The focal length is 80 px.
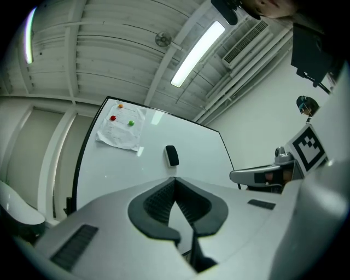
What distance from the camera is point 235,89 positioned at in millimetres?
1395

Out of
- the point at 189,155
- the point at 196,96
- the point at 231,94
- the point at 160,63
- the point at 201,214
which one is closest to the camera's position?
the point at 201,214

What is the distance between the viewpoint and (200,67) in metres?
1.28

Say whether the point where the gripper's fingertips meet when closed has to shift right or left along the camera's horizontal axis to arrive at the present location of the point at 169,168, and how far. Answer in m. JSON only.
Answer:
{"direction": "left", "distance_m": 0.037}

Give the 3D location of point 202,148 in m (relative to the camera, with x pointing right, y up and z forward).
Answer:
(0.224, -0.079, 0.645)

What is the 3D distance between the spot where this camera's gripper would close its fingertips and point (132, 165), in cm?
29.6

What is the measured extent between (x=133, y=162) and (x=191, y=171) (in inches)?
13.02

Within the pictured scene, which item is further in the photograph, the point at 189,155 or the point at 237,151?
the point at 237,151

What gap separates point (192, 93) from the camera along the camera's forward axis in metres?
1.79

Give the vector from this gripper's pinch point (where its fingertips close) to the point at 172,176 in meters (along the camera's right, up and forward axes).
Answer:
(-0.022, -0.135, 0.287)

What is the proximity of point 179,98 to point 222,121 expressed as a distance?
4.237 ft

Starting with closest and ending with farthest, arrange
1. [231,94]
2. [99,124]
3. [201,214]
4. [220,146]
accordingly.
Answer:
[201,214] → [99,124] → [220,146] → [231,94]

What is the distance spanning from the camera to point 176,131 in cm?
58.8

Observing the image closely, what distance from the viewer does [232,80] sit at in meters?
1.25

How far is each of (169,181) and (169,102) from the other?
82.22 inches

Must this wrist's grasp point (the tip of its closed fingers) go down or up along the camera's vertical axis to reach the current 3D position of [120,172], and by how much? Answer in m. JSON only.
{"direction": "down", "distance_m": 0.080}

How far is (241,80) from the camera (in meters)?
1.23

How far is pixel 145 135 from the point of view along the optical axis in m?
0.44

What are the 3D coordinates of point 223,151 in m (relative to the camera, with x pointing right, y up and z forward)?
(0.544, -0.139, 0.831)

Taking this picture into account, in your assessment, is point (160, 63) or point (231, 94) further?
point (231, 94)

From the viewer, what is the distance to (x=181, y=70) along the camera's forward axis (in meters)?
1.06

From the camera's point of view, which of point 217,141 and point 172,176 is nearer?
point 172,176

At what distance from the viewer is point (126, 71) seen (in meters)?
1.11

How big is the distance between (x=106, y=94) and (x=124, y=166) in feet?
6.52

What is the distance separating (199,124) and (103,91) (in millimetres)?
2027

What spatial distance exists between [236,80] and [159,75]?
1.50m

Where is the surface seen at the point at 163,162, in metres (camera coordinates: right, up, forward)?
(-0.060, -0.121, 0.412)
